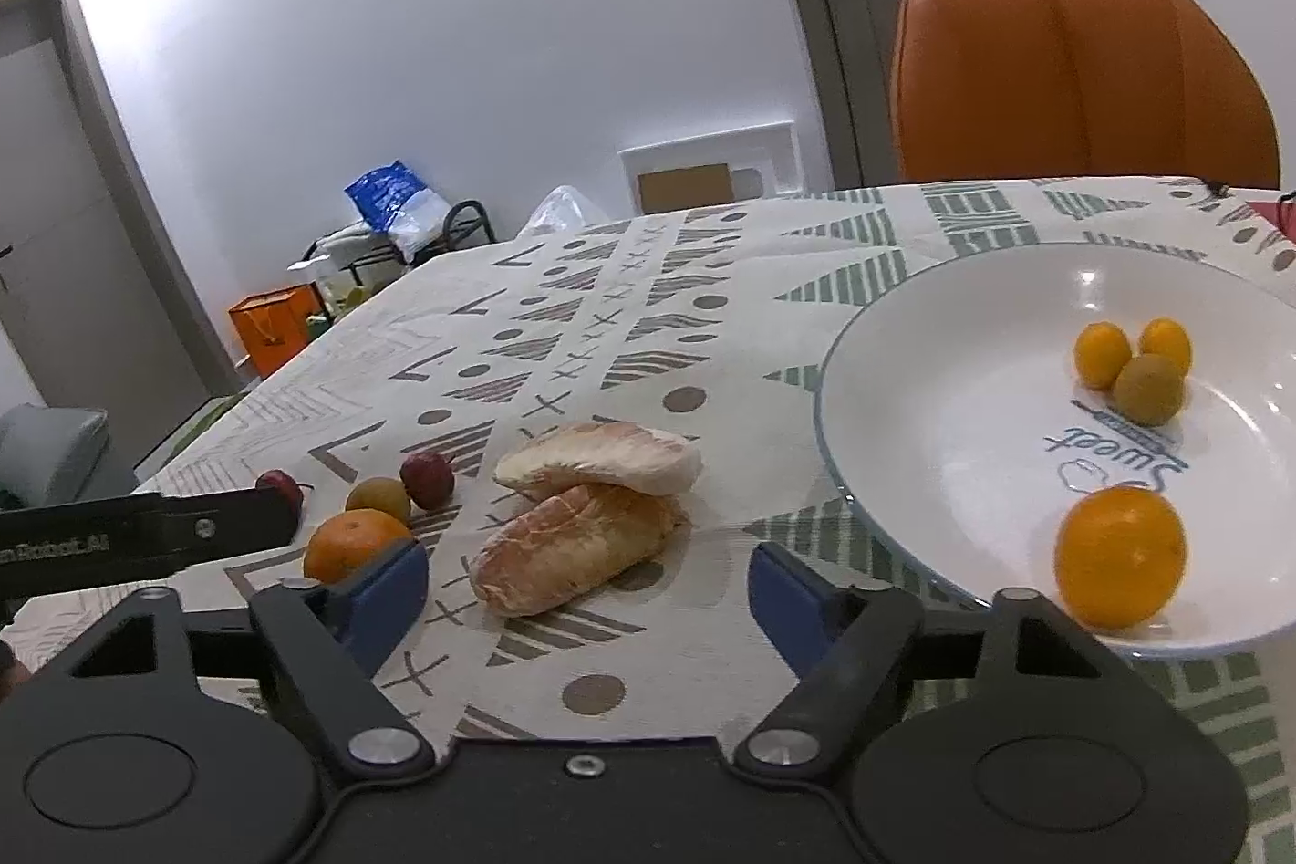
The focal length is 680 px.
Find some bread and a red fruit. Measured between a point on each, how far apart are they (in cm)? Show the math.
Bread: pixel (568, 544), depth: about 22.2 cm
Red fruit: pixel (427, 474), depth: about 28.2 cm
Gap in the image plane: about 6.3 cm
Depth gap = 28.2 - 22.2 = 6.0 cm
Distance = sqrt(gap in the image plane^2 + depth gap^2) = sqrt(6.3^2 + 6.0^2) = 8.7 cm
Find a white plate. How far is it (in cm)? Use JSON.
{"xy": [959, 429], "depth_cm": 21.5}
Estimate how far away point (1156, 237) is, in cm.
27.7
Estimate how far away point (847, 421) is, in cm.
20.0
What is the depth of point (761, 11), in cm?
141.2
